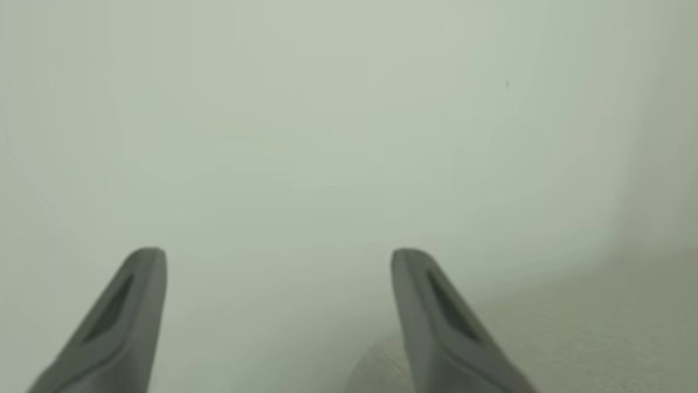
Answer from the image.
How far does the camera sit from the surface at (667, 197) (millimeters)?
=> 1453
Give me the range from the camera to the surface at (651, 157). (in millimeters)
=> 1359
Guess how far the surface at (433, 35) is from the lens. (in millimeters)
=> 902
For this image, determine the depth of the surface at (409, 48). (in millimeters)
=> 883
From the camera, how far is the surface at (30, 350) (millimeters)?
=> 663
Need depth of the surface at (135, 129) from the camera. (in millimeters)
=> 680
